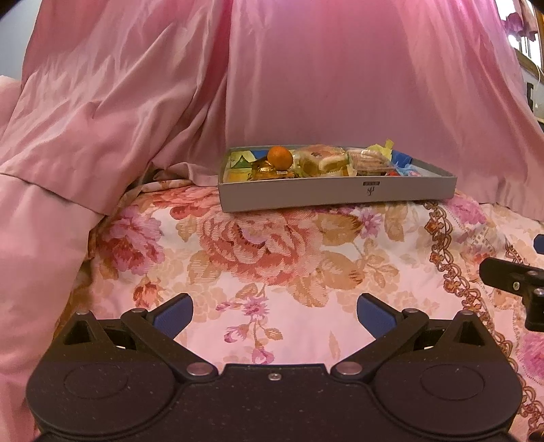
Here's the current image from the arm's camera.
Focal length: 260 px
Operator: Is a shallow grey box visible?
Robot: yes
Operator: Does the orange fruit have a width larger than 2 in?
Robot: no
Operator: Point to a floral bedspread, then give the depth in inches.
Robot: 265,252, 12.0 in
